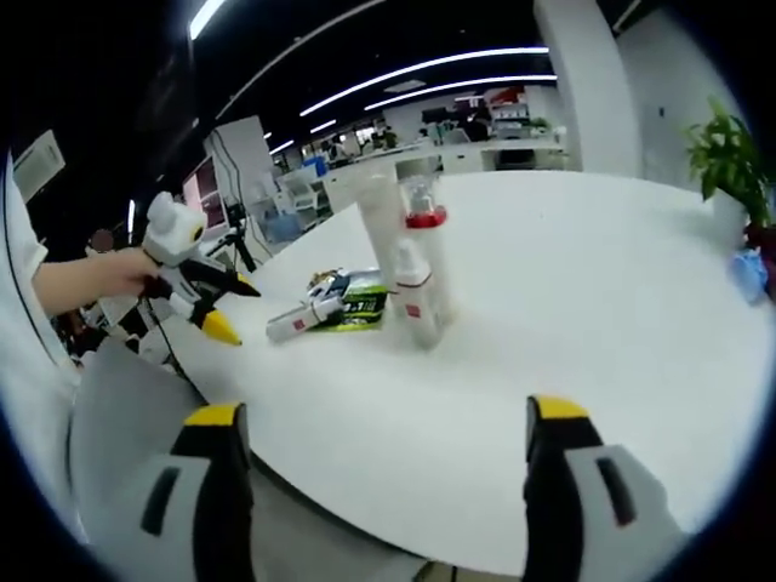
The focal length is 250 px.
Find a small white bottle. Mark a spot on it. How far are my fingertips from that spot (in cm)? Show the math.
Where the fingertips would meet: pixel (407, 393), depth ≈ 12.8 cm
Small white bottle: pixel (414, 273), depth ≈ 22.3 cm
Forward = object depth - fingertip depth = 22.3 - 12.8 = 9.5 cm
Right of the fingertips ≈ 1.3 cm
Down from the fingertips ≈ -6.9 cm
Distance = √(forward² + right² + down²) = √(9.5² + 1.3² + (-6.9)²) = 11.8 cm
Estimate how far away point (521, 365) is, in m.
0.209
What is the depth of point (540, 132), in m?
3.439
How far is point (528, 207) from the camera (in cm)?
51.9
